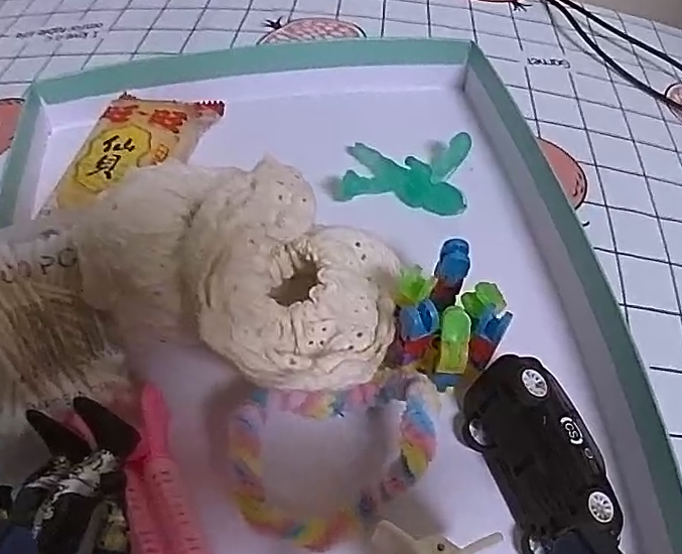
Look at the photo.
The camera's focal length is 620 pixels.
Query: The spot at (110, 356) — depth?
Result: 185 millimeters
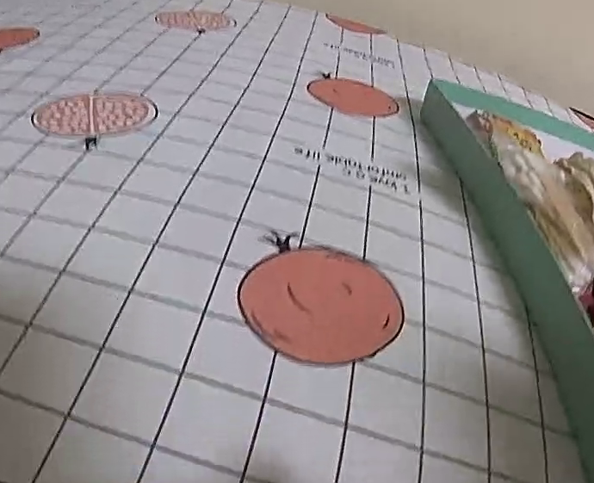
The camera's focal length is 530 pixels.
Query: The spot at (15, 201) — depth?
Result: 217 millimeters
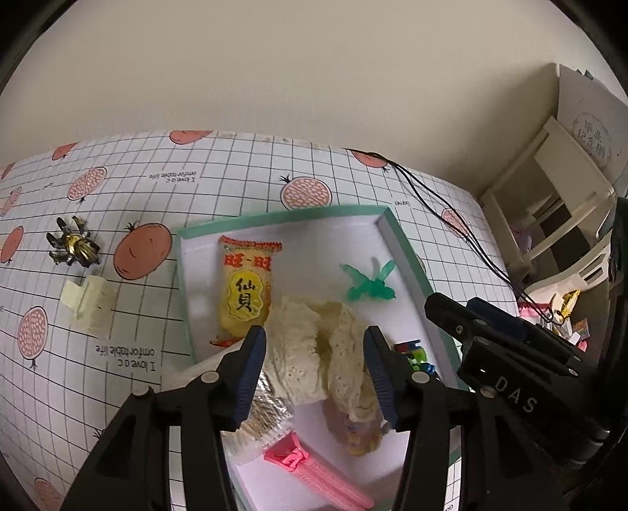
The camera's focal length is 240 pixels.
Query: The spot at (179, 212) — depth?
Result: 229 millimeters
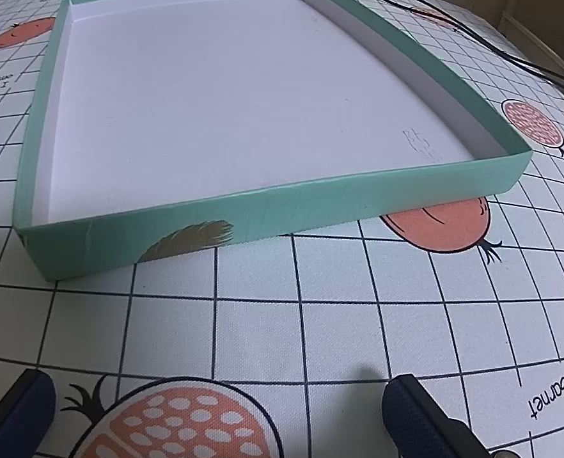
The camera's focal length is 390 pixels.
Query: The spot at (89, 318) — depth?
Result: 117 millimeters
